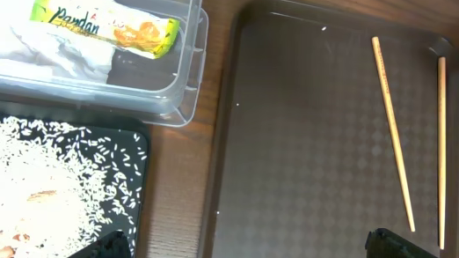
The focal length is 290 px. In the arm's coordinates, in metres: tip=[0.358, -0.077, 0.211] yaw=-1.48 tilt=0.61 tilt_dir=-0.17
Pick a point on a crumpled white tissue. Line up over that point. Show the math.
Crumpled white tissue: at (16, 42)
Going straight down, the gripper lands at: (209, 202)
Gap right in the picture ≈ -0.189 m
Gap up in the picture ≈ 0.150 m
Picture right, in the arm's axes = (cos(yaw), sin(yaw)) = (cos(-1.48), sin(-1.48)) = (0.091, -0.996)
Picture up, in the arm's axes = (-sin(yaw), cos(yaw)) = (0.996, 0.091)
Move = gap right · picture right + gap up · picture up = -0.189 · (0.091, -0.996) + 0.150 · (0.996, 0.091) = (0.132, 0.202) m
Target = tip + move = (0.358, -0.077) + (0.132, 0.202) = (0.490, 0.125) m
Length of the move = √(0.132² + 0.202²) = 0.241 m
Lined up to begin with (within 0.02 m)? 0.241 ≥ 0.02, so no
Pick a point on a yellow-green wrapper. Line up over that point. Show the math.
Yellow-green wrapper: at (104, 20)
Going straight down, the gripper lands at: (209, 202)
Gap right in the picture ≈ -0.115 m
Gap up in the picture ≈ 0.184 m
Picture right, in the arm's axes = (cos(yaw), sin(yaw)) = (cos(-1.48), sin(-1.48)) = (0.091, -0.996)
Picture up, in the arm's axes = (-sin(yaw), cos(yaw)) = (0.996, 0.091)
Move = gap right · picture right + gap up · picture up = -0.115 · (0.091, -0.996) + 0.184 · (0.996, 0.091) = (0.173, 0.131) m
Target = tip + move = (0.358, -0.077) + (0.173, 0.131) = (0.531, 0.054) m
Length of the move = √(0.173² + 0.131²) = 0.217 m
Lined up to begin with (within 0.02 m)? 0.217 ≥ 0.02, so no
